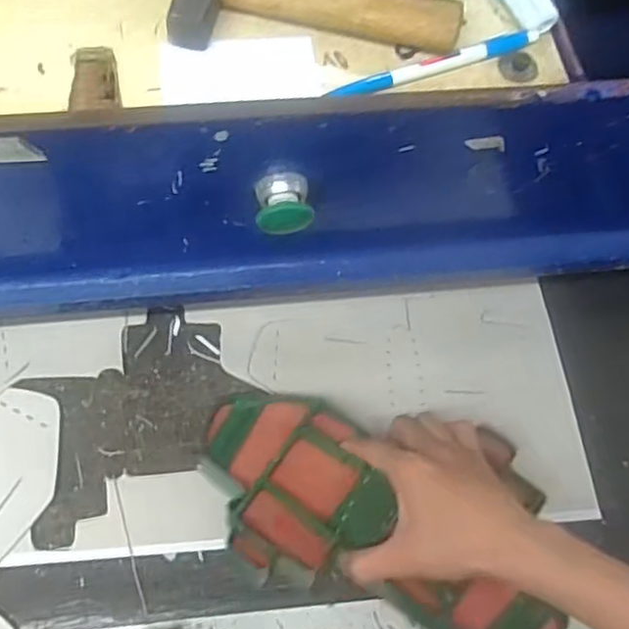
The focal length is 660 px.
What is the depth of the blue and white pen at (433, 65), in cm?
38.7
